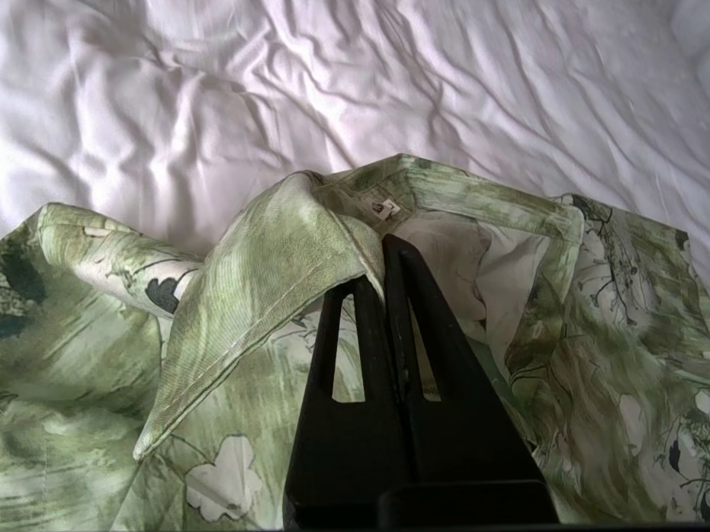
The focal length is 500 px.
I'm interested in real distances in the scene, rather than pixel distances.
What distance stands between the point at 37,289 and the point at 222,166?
141mm

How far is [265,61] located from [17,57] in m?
0.173

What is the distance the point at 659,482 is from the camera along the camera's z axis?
0.364 m

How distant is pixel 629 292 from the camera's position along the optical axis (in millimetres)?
430

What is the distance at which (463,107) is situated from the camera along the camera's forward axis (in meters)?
0.462

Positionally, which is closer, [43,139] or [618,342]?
[43,139]

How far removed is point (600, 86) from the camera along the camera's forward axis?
0.550 m

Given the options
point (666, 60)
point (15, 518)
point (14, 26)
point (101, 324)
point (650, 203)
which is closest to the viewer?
point (15, 518)

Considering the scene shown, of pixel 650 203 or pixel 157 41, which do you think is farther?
pixel 650 203

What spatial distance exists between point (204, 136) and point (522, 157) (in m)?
0.282

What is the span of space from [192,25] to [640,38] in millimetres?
537

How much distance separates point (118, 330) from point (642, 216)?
1.594 feet

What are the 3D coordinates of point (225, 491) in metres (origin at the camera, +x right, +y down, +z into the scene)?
(-0.071, 0.124, 0.266)

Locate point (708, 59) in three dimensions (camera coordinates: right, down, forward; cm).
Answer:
(74.2, -43.4, 108.3)

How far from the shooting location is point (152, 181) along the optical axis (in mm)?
320

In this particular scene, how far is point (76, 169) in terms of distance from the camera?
30.3 centimetres

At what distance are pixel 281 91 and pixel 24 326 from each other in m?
0.250

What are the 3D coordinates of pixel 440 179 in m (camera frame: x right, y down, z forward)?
(0.058, -0.059, 0.343)

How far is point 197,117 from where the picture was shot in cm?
35.1

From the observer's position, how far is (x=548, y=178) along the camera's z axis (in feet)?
1.519

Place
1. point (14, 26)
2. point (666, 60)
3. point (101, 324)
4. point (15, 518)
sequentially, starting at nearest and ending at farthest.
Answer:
point (15, 518) < point (101, 324) < point (14, 26) < point (666, 60)

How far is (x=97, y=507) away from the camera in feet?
0.769

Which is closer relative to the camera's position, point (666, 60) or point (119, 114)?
point (119, 114)
